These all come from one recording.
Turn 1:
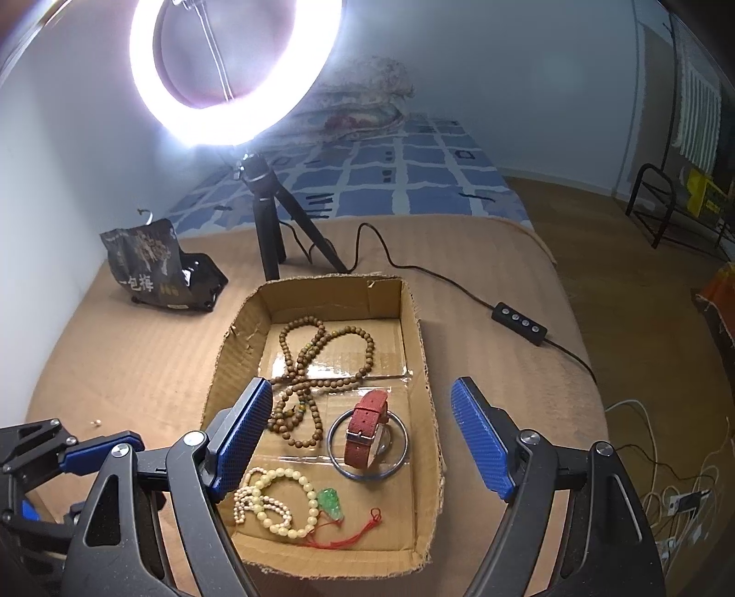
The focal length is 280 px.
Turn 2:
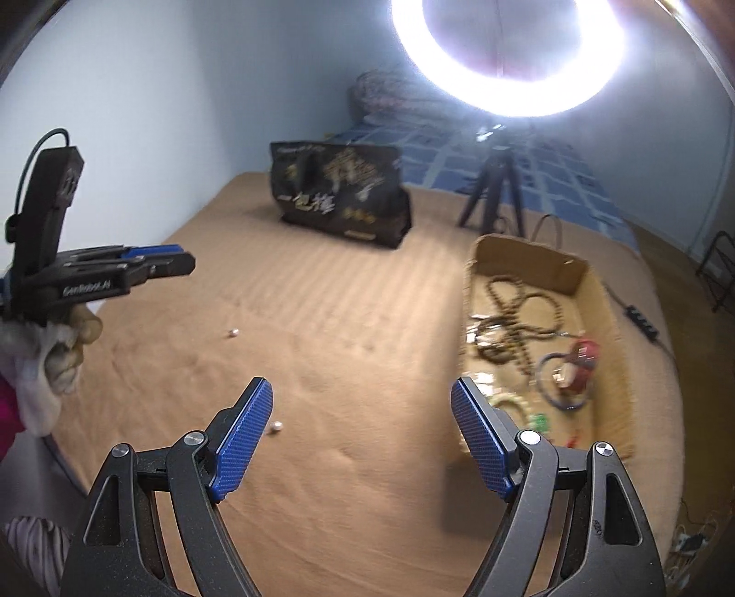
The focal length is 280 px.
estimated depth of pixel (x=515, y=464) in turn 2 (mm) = 62
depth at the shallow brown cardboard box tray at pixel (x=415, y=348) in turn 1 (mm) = 238
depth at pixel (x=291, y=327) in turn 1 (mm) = 318
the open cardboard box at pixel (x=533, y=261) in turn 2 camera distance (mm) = 312
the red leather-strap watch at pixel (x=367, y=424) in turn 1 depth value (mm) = 183
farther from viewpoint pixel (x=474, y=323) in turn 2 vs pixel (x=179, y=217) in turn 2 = pixel (x=179, y=217) in turn 2
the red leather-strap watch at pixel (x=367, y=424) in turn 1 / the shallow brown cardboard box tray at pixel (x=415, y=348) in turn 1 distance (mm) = 83
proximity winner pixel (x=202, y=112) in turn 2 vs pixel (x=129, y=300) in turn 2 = pixel (x=129, y=300) in turn 2
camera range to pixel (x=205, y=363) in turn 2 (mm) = 294
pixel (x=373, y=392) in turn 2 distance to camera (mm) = 261
